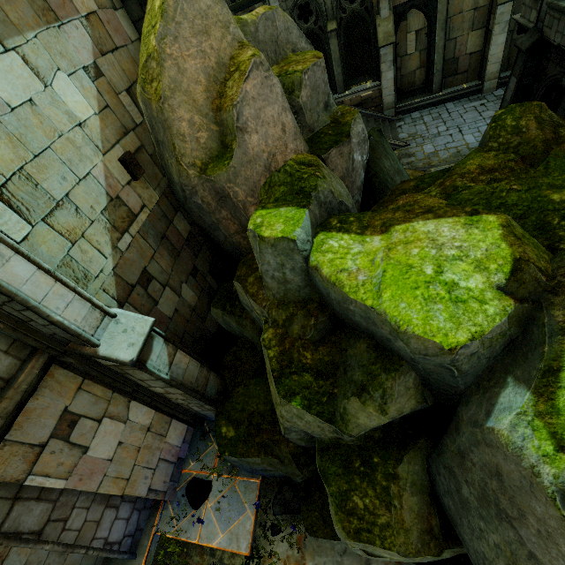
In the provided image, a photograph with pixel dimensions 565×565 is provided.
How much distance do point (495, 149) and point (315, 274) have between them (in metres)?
4.41

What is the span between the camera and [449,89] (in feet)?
62.3

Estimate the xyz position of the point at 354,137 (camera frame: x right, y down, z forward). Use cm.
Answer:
(171, -345, 671)

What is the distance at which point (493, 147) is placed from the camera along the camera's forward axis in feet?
17.4

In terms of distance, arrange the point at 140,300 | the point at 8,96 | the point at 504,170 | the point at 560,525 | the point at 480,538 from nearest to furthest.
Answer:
the point at 560,525 < the point at 480,538 < the point at 8,96 < the point at 504,170 < the point at 140,300

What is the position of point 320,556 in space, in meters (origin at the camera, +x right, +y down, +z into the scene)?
(0.68, 4.96, 5.11)

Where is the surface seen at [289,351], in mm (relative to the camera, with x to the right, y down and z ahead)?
(106, 1110, 4523)

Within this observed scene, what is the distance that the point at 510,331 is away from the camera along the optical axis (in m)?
3.06

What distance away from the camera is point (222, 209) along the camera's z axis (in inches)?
224

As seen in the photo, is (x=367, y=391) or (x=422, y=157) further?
(x=422, y=157)

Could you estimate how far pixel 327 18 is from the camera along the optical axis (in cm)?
1719

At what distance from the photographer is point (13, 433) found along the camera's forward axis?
12.6 feet

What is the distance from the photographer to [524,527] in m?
2.61

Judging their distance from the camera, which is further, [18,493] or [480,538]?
[18,493]

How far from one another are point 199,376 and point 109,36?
7.44 m

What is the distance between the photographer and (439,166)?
15141mm

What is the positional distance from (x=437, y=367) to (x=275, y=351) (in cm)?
235

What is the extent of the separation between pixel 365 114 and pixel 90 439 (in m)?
22.7

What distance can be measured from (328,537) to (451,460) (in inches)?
106

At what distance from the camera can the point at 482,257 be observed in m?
3.20

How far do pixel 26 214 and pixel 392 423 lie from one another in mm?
6256

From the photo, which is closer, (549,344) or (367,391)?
(549,344)

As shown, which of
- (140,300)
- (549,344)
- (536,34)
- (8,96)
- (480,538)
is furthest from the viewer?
(536,34)
